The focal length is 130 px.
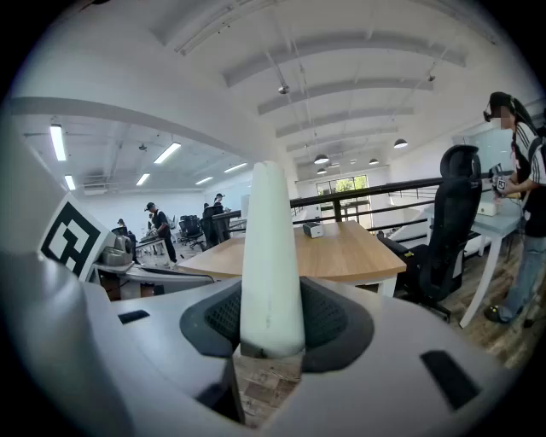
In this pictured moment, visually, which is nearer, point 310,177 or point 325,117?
point 325,117

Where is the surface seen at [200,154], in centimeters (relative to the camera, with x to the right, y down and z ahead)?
(-288.1, -236.2, 429.6)

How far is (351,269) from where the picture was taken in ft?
1.317

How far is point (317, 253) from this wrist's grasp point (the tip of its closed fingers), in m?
0.560

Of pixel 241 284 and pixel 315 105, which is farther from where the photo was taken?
pixel 315 105

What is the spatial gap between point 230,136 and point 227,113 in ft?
1.651

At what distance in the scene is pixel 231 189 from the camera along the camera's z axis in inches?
239.74

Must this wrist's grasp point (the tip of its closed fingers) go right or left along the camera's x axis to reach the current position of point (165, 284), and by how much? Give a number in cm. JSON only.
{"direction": "left", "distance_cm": 10.0}

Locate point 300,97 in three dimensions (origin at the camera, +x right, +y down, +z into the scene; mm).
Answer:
(715, -3229, 2772)

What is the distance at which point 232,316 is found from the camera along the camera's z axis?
0.067 meters

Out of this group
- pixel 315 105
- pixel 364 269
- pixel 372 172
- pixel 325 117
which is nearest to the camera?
pixel 364 269

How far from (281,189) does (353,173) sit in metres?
6.917

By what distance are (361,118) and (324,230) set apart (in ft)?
16.475

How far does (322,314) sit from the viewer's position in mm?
61

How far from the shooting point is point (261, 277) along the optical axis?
76mm

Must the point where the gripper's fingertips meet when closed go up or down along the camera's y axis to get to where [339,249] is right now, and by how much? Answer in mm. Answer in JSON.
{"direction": "down", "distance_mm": 115}

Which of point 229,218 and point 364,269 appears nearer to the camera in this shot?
point 364,269

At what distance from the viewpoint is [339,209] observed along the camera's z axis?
1.175 meters

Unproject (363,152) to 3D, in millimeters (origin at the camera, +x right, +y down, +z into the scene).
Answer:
(4263, -3037, 5143)

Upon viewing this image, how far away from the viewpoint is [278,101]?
115.28 inches

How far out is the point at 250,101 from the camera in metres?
2.755

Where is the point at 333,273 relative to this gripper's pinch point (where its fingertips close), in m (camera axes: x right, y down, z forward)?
(0.217, 0.153, 0.303)

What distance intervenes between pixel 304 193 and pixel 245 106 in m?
4.713

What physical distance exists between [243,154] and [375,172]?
5.993 metres

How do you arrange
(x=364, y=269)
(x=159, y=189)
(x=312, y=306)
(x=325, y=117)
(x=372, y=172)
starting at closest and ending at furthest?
(x=312, y=306), (x=364, y=269), (x=325, y=117), (x=159, y=189), (x=372, y=172)

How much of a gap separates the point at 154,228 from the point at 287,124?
520.7cm

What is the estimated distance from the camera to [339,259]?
1.604 ft
